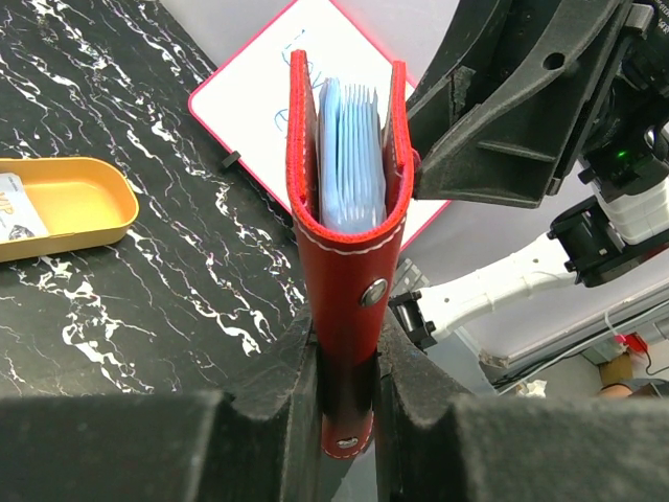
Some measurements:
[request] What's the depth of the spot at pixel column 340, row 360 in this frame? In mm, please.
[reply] around 104 mm
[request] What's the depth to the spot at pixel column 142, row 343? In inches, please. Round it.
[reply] around 20 in
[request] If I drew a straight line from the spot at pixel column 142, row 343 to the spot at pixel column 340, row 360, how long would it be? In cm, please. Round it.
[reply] around 46 cm
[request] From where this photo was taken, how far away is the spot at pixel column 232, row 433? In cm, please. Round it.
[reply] around 3 cm
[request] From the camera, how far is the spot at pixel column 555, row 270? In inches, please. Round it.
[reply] around 21 in
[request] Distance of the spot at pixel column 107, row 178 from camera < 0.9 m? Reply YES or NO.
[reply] YES
